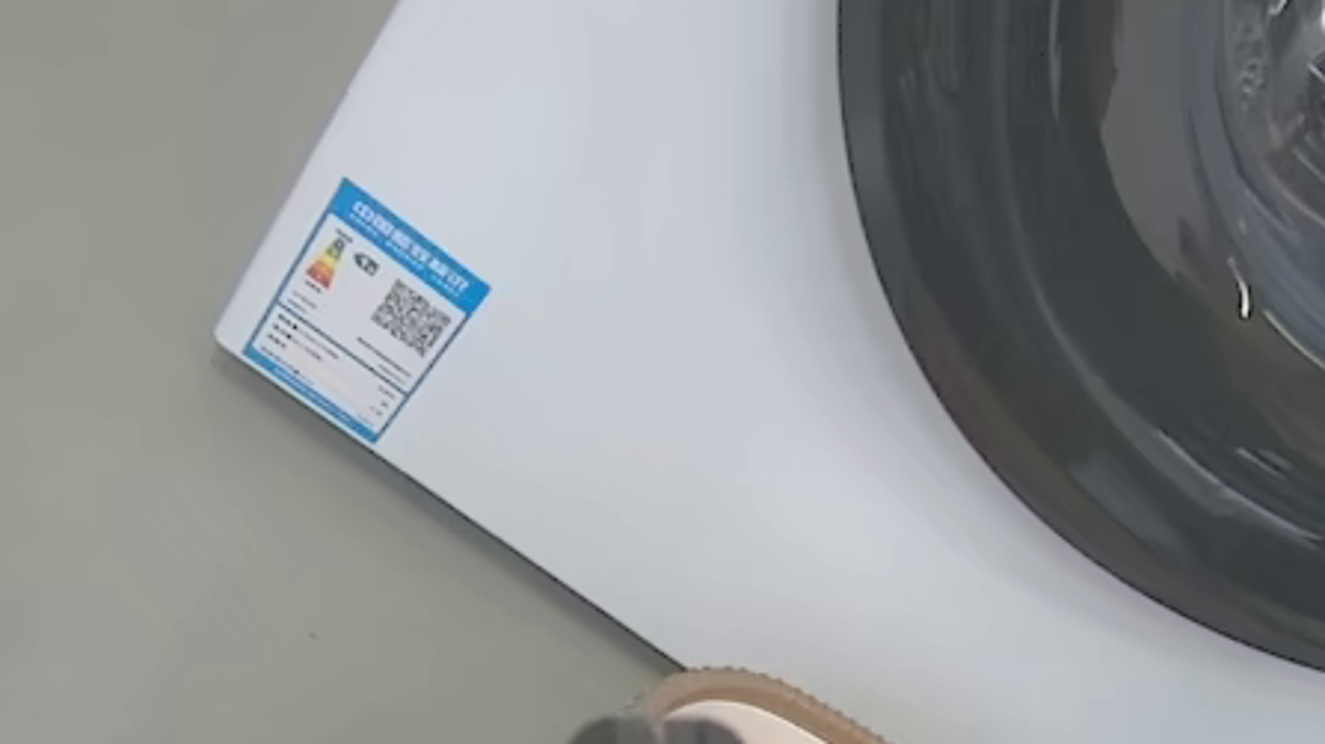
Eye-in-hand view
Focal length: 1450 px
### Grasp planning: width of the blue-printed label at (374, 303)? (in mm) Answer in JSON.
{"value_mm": 70}

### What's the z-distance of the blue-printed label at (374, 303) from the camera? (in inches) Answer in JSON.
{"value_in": 24}

